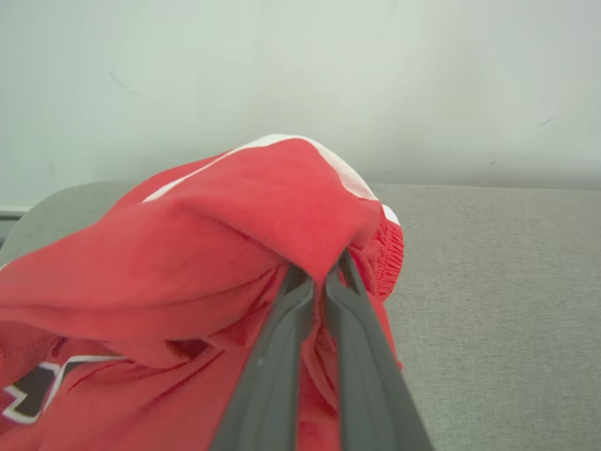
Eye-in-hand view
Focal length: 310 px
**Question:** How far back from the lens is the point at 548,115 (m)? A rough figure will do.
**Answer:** 0.36 m

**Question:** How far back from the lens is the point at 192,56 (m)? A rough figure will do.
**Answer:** 0.33 m

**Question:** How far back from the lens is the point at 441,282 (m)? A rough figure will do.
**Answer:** 0.26 m

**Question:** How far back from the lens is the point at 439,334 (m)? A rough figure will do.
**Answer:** 0.23 m

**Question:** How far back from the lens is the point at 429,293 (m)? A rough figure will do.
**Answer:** 0.25 m

